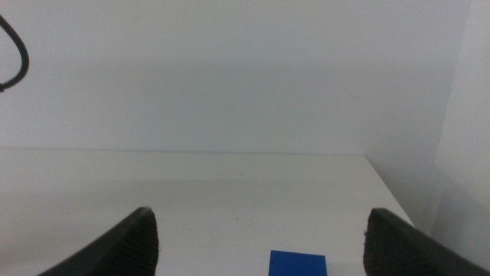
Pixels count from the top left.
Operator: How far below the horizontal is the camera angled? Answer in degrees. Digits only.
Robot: 21
